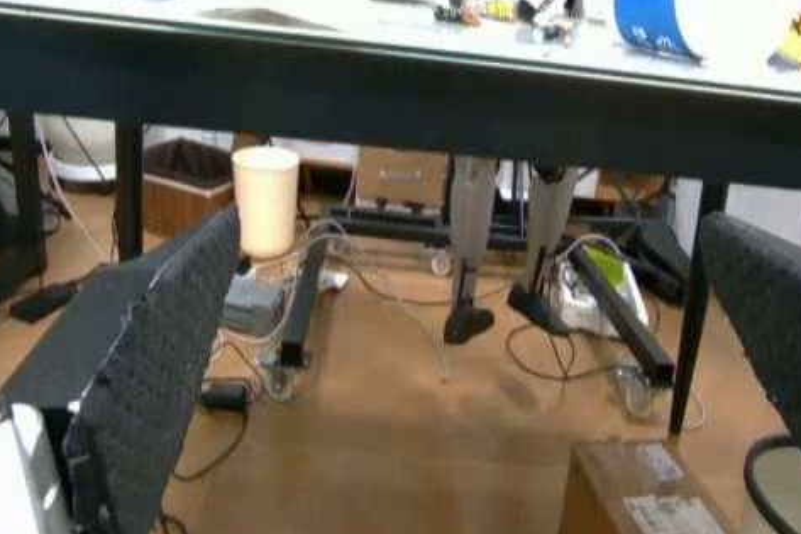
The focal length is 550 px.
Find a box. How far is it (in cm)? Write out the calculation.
Pixel: (639, 507)
Opposite edges: (563, 511), (718, 511)
Apparent span = 718 − 563 = 155 px
Actual span ≈ 26.3 cm
Depth = focal length × actual span ÷ apparent span = 550 × 26.3 ÷ 155 = 93.3 cm
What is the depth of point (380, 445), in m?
1.306
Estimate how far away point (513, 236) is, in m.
2.101
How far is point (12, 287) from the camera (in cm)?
161.9
